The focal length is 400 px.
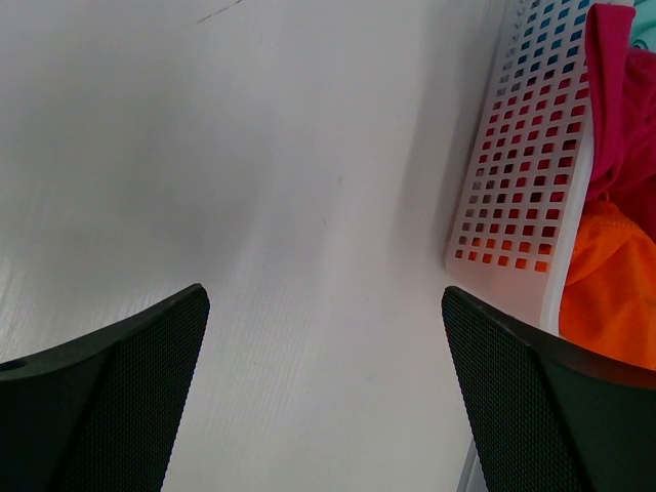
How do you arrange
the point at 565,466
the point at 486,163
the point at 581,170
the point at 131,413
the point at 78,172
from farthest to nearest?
the point at 486,163 > the point at 581,170 > the point at 78,172 > the point at 131,413 > the point at 565,466

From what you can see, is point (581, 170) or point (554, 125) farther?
point (554, 125)

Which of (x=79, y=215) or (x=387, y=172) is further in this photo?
(x=387, y=172)

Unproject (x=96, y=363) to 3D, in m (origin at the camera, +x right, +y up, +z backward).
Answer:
(-0.047, -0.024, -0.080)

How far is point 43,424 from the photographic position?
6.5 cm

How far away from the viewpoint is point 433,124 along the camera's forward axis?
0.954 feet

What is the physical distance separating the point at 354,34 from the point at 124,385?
22.8cm

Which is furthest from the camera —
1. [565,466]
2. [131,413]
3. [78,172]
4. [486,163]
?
[486,163]

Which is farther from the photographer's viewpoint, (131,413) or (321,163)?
(321,163)

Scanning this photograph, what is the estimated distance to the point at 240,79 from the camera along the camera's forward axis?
0.20 m

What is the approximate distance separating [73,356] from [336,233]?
18.4 cm

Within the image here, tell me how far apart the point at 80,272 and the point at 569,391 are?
0.19 metres

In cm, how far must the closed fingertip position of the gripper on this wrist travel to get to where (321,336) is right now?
11.6

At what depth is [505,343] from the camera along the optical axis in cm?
9.6

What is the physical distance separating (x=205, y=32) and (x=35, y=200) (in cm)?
10.8

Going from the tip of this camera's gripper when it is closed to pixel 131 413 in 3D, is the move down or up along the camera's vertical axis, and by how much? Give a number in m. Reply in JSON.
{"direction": "down", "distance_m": 0.022}

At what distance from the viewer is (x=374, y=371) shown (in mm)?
290

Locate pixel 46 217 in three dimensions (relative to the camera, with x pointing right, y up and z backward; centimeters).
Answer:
(-11.8, 1.2, -16.6)

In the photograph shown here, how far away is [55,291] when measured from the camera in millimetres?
171

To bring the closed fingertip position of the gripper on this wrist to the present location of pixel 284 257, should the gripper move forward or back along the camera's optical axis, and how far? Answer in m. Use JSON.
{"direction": "forward", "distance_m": 0.085}

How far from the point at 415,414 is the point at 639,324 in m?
0.17

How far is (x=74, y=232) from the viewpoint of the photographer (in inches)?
6.78

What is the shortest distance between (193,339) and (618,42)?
0.817ft

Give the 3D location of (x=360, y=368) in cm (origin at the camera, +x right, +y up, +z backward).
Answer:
(2.2, -8.6, -28.1)

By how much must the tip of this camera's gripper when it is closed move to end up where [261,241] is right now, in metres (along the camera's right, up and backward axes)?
(-0.035, 0.020, -0.075)

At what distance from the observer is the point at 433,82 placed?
285mm

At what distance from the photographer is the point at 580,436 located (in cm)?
6.8
